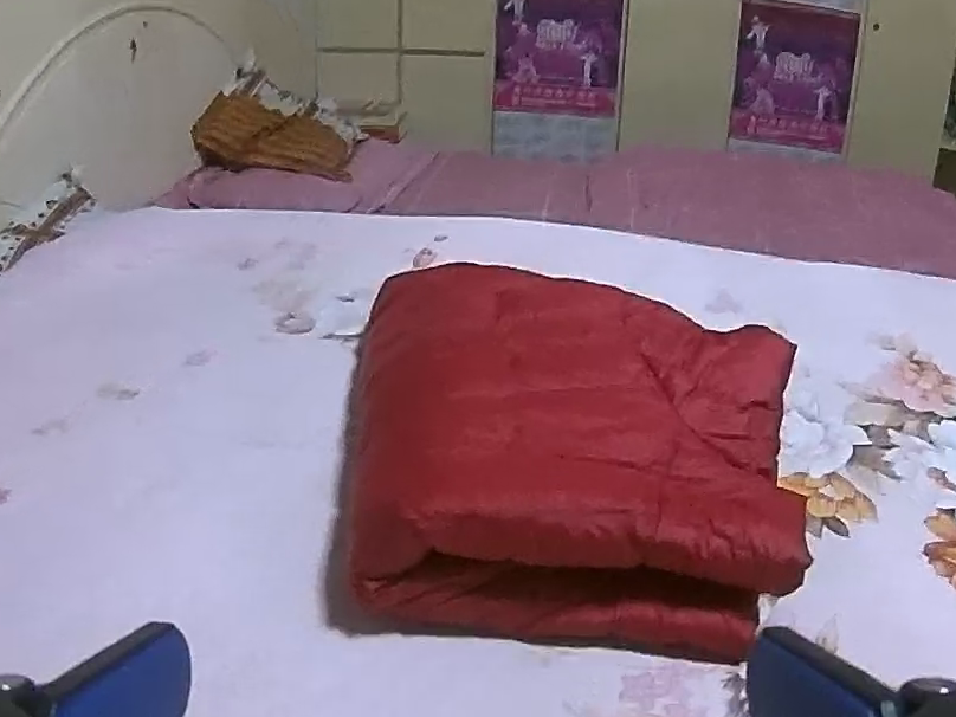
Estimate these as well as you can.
Of the cream curved headboard and the white floral sheet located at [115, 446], the camera is closer to the white floral sheet.
Edge to edge, the red padded garment spans 23 cm.
The camera is separated from the red padded garment by 43 cm.
